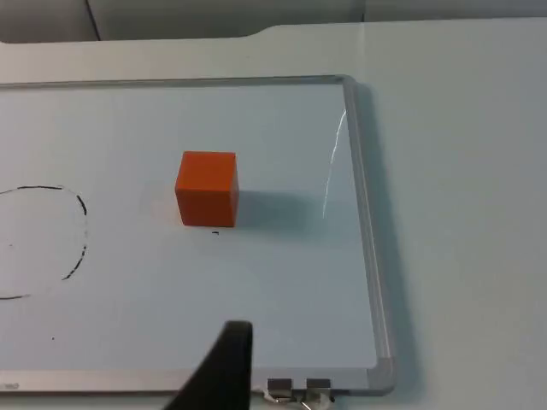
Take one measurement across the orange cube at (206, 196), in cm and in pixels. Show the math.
Actual size ≈ 6.7 cm
Endpoints: (206, 152), (206, 225)
Size in the image = 225 − 152 = 73 px
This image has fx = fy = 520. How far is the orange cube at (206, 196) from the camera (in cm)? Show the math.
Depth = focal length × actual size ÷ size in the image = 520 × 6.7 ÷ 73 = 47.7 cm
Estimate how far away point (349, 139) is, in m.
0.561
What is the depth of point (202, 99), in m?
0.618
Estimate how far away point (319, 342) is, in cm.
40.9
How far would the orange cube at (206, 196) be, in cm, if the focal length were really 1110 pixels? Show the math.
Depth = focal length × actual size ÷ size in the image = 1110 × 6.7 ÷ 73 = 101.9 cm
